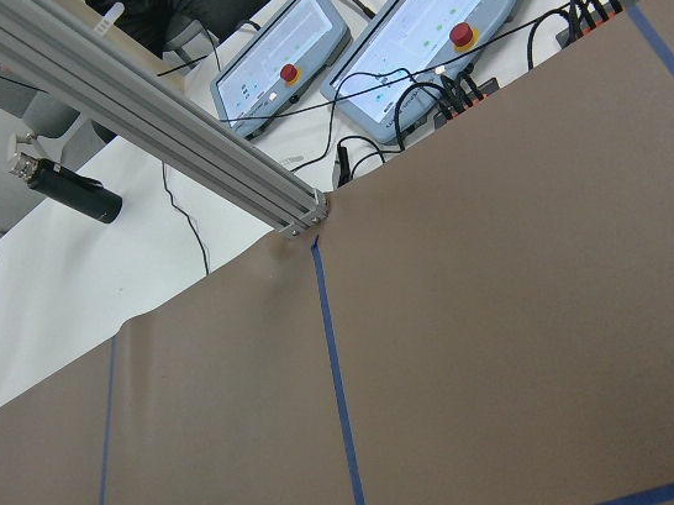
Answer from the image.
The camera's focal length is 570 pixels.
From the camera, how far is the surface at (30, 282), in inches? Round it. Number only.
56
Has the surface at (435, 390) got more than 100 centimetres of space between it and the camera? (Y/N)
N
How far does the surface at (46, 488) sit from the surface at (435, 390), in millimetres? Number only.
647
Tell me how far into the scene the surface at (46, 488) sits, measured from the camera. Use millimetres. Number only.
838
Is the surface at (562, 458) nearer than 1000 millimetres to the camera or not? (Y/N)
Y
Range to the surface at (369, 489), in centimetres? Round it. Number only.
51
